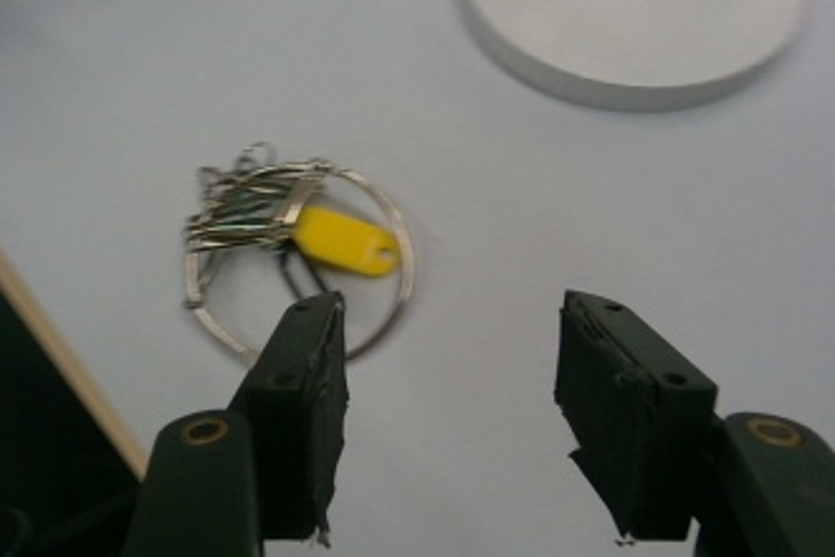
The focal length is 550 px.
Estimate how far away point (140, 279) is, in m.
0.236
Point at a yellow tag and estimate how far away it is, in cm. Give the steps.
Location: (342, 239)
Opposite edges: (297, 228), (401, 260)
Apparent size = √((401 − 297)² + (260 − 228)²) = 109 px
Actual size ≈ 4.5 cm
Distance from the camera = focal length × actual size ÷ apparent size = 550 × 4.5 ÷ 109 = 22.7 cm
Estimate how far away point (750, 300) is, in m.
0.218
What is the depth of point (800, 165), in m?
0.239
